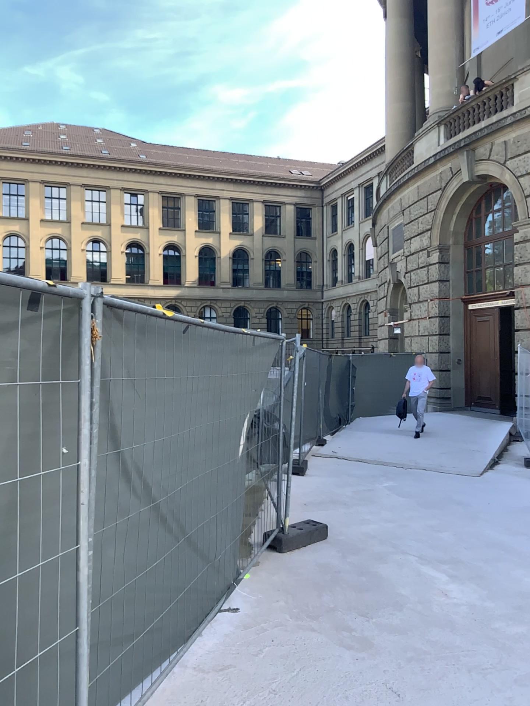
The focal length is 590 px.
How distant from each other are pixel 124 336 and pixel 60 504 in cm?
74

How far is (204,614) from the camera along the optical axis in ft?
12.3

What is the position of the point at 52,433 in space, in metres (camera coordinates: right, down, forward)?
(-0.81, 0.33, 2.25)

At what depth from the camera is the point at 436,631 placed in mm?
3775

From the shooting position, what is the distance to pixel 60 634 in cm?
239

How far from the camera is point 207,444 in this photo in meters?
4.03

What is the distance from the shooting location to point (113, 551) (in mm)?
2842

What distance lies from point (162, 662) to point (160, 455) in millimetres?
1090

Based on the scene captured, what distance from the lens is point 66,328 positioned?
2.14 m

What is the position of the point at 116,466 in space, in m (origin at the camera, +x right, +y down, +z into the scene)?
(-0.66, 0.54, 2.63)

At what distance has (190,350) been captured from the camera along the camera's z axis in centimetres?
347

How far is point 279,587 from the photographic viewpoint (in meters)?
4.38

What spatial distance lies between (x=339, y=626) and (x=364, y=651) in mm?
322

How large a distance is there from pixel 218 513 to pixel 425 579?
1.76 meters

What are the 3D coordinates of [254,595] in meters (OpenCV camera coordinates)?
(-0.07, 1.79, 4.21)

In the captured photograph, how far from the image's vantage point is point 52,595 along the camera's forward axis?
7.86 feet
